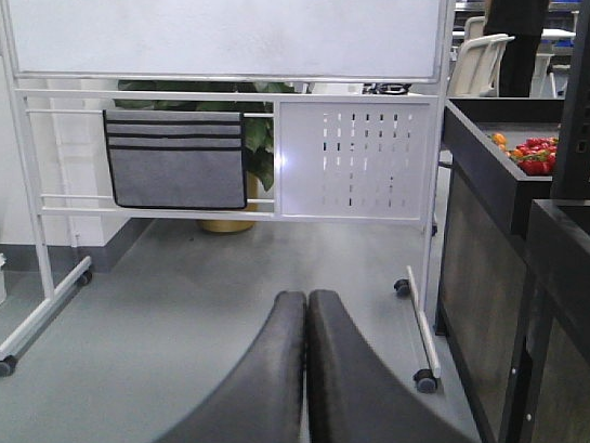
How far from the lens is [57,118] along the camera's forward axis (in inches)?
74.93

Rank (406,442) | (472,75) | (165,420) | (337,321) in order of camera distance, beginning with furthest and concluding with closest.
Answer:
(472,75) → (165,420) → (337,321) → (406,442)

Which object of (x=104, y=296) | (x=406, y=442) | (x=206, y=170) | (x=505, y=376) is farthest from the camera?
(x=104, y=296)

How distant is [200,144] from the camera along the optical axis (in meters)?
1.536

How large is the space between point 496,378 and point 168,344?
3.263 ft

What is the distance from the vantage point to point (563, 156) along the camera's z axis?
0.823 metres

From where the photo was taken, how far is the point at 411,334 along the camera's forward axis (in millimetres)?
1771

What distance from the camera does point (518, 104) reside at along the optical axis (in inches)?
60.44

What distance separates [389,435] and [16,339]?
1.804 m

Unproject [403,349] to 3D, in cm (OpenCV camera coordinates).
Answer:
(33.9, 40.1, 169.9)

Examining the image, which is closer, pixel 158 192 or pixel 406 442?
pixel 406 442

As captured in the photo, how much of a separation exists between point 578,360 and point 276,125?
0.976 meters

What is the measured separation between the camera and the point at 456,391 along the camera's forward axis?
1.496 meters

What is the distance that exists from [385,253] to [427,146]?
35.26 inches

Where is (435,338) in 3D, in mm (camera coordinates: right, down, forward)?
(446, 371, 1716)

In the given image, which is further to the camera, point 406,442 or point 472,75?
point 472,75

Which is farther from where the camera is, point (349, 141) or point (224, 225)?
point (224, 225)

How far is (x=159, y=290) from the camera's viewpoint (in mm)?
2028

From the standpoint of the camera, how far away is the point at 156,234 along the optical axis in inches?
98.40

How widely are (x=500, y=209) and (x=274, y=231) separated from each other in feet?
5.250

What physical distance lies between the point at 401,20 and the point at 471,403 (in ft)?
3.304

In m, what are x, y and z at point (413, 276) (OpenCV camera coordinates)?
(0.426, 0.200, 1.942)

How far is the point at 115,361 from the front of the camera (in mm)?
1652
